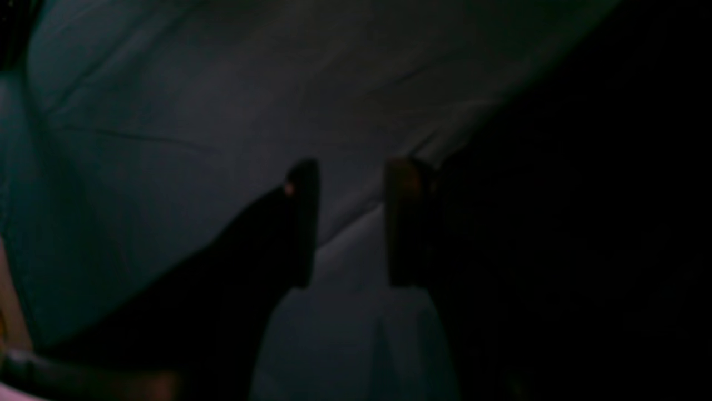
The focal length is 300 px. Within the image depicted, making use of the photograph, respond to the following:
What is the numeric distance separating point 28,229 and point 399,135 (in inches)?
14.21

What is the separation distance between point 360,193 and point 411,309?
0.082 meters

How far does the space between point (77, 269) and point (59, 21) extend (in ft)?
0.806

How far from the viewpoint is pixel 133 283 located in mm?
247

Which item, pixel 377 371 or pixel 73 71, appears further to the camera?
pixel 73 71

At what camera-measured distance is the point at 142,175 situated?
253mm

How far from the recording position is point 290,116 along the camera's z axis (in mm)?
222

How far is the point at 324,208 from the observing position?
211 mm

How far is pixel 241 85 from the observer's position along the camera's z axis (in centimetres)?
23.4

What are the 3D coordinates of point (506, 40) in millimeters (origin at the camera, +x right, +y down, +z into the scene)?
(90, -101, 187)

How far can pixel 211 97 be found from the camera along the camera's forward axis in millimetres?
241

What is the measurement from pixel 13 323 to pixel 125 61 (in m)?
0.271

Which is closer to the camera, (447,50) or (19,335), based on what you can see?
(447,50)

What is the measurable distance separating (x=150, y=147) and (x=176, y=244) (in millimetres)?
86

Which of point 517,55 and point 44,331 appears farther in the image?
point 44,331

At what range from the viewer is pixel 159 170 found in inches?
9.79

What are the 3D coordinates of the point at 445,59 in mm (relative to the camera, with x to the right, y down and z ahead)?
(54, -93, 196)

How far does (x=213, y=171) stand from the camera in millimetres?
236

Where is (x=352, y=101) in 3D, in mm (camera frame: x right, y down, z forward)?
(-6, -71, 211)

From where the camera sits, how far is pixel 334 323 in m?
0.205

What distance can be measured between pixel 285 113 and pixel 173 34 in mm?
133
